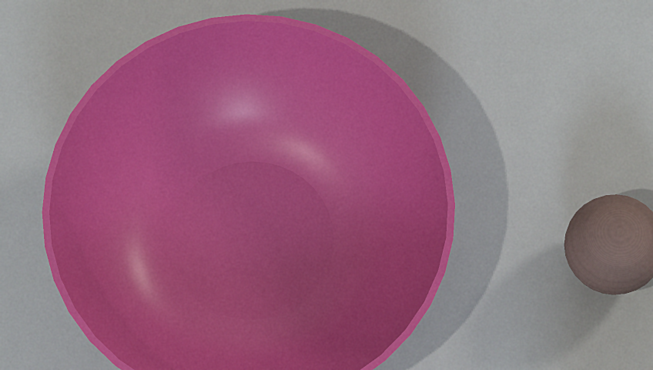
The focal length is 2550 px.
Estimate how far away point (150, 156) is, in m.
1.106
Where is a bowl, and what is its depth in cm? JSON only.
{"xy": [249, 203], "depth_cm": 111.0}
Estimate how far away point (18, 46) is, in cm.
113.5
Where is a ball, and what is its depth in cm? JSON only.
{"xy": [611, 244], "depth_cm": 106.5}
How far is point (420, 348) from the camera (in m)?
1.095
